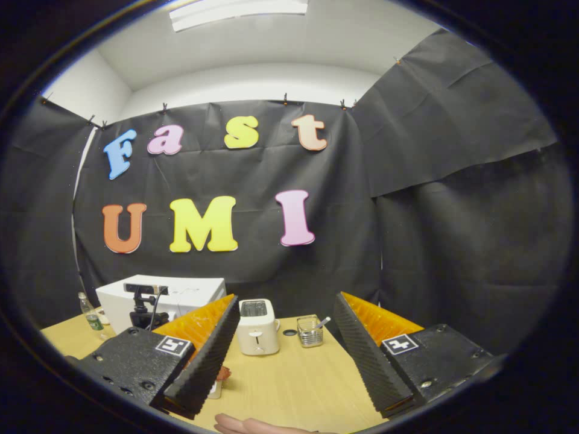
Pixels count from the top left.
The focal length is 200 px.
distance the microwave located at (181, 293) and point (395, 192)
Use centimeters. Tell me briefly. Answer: The straight-line distance between the microwave located at (181, 293) and point (395, 192) is 95.9 centimeters.
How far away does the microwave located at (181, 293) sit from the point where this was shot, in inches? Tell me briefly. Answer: The microwave located at (181, 293) lies at roughly 18.6 inches from the camera.
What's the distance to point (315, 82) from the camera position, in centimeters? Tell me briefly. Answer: The distance from the camera to point (315, 82) is 113.4 centimeters.
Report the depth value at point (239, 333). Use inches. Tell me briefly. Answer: From where the picture was taken, point (239, 333) is about 17.7 inches away.
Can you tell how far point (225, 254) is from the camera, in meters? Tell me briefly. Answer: The estimated depth of point (225, 254) from the camera is 0.853 meters.
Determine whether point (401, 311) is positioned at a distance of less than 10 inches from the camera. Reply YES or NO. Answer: NO.
